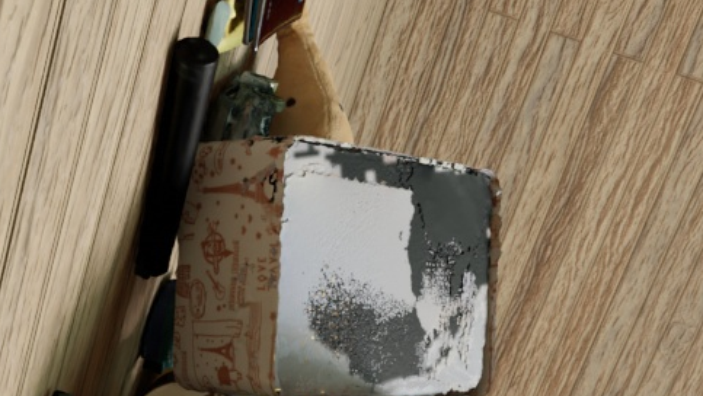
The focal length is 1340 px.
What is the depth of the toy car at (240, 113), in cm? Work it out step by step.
Opposite edges: (212, 107), (285, 107)
Real span parallel to the image plane ≈ 4.1 cm
Span in pixels = 285 - 212 = 73 px
Depth = focal length · real span / span in pixels = 1340 · 4.1 / 73 = 75.3 cm
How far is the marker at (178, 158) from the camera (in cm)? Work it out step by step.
Opposite edges: (196, 37), (152, 277)
Real span parallel to the image plane ≈ 11.2 cm
Span in pixels = √((196 - 152)² + (277 - 37)²) = 244 px
Depth = focal length · real span / span in pixels = 1340 · 11.2 / 244 = 61.5 cm
